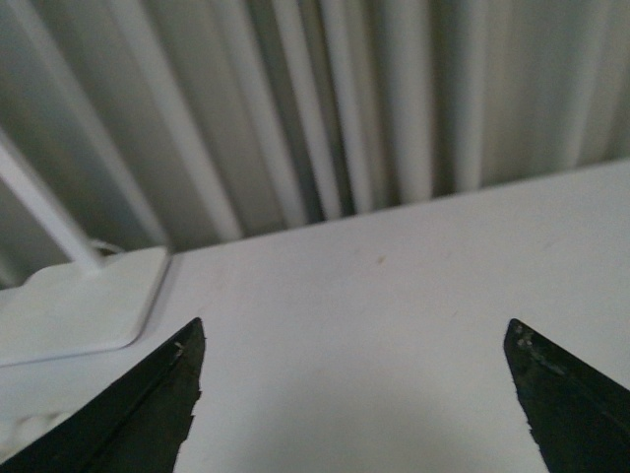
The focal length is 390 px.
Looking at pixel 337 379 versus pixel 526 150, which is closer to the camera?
pixel 337 379

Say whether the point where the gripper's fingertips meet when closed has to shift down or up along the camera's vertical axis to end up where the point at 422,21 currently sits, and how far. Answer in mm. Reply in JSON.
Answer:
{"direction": "up", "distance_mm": 256}

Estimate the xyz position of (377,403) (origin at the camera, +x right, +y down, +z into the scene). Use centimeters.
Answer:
(5.2, 13.5, 32.6)

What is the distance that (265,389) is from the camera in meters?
0.359

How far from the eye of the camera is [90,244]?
510 millimetres

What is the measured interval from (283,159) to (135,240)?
27.9 cm

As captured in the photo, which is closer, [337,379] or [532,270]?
[337,379]

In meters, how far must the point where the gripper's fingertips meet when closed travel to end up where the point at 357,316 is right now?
0.309

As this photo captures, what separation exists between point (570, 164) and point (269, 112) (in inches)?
16.15

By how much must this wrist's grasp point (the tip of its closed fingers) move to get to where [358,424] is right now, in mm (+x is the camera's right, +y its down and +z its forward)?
(27, 125, 215)

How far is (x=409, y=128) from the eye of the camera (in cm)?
48.4

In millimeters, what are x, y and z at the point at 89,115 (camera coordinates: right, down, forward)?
(-266, -147, 456)

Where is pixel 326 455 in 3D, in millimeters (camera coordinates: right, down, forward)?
(9, 166, 302)

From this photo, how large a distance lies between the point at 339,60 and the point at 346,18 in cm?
4.2

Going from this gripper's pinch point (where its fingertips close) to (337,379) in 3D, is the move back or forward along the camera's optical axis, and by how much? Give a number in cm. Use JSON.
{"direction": "forward", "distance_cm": 25.0}

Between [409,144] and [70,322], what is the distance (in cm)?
46.5

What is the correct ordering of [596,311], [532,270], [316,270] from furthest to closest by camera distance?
[316,270] > [532,270] > [596,311]

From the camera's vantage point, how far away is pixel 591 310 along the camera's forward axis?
351 millimetres

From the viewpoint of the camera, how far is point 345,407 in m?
0.329

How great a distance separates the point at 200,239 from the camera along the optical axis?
2.009 feet

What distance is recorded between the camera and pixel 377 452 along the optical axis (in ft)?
0.969

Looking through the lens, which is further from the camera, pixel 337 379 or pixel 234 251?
pixel 234 251

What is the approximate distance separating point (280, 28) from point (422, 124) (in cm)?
20.0

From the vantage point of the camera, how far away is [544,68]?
477 millimetres

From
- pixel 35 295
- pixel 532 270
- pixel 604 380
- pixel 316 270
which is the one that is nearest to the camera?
pixel 604 380

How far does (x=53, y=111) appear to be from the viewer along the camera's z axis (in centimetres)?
48.2

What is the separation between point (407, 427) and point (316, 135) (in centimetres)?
33.4
